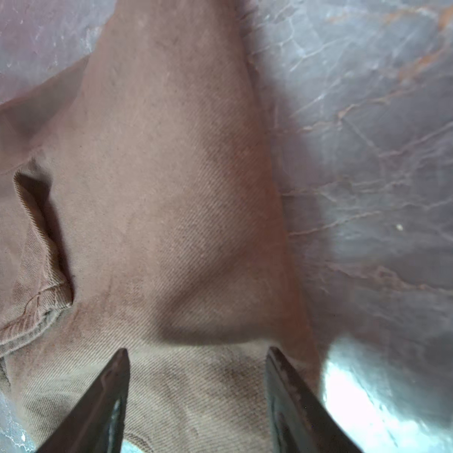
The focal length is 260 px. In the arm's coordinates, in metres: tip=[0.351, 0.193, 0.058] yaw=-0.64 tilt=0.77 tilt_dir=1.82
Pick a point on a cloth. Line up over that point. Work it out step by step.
Cloth: at (98, 233)
Spot straight below the gripper: (213, 348)
Gap right in the image ≈ -0.071 m
Gap up in the image ≈ 0.043 m
Image right, in the arm's axes = (cos(yaw), sin(yaw)) = (cos(-0.64), sin(-0.64)) = (0.802, -0.597)
Image up, in the arm's axes = (-sin(yaw), cos(yaw)) = (0.597, 0.802)
Move = gap right * image right + gap up * image up = -0.071 * (0.802, -0.597) + 0.043 * (0.597, 0.802) = (-0.031, 0.077) m
New position = tip + move = (0.351, 0.193) + (-0.031, 0.077) = (0.320, 0.270) m
Distance to move = sqrt((-0.031)^2 + 0.077^2) = 0.083 m
Lined up before the move (within 0.02 m)? 0.083 >= 0.02, so no
